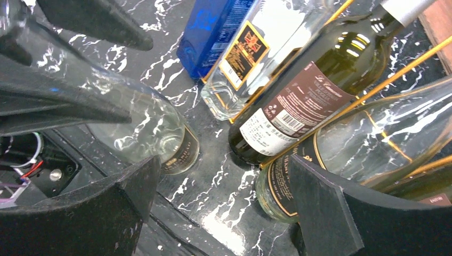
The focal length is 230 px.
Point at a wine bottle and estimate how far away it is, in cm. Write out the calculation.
Location: (338, 66)
Opposite edges: (304, 48), (355, 96)
Apparent size = sqrt((355 - 304)^2 + (96 - 48)^2) = 70 px
Actual size ≈ 6.9 cm
Distance from the camera = focal length * actual size / apparent size = 230 * 6.9 / 70 = 22.7 cm
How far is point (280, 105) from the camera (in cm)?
24.9
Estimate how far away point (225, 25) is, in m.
0.298
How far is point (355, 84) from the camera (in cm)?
21.1
